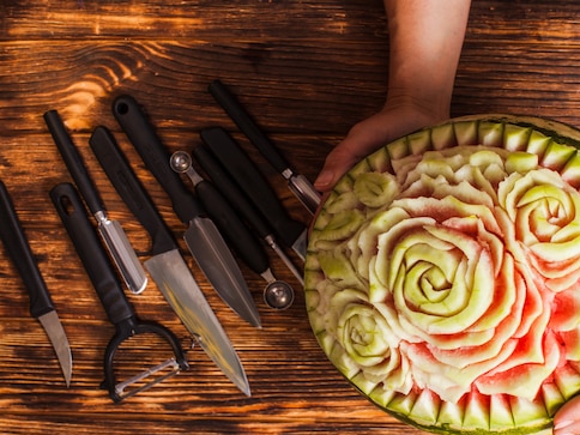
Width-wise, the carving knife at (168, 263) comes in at 3.0 cm.
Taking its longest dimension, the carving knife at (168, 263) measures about 26.0 cm.
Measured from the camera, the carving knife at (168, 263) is 87.9 cm away.
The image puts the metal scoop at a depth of 87.0 cm.
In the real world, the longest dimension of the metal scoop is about 16.1 cm.
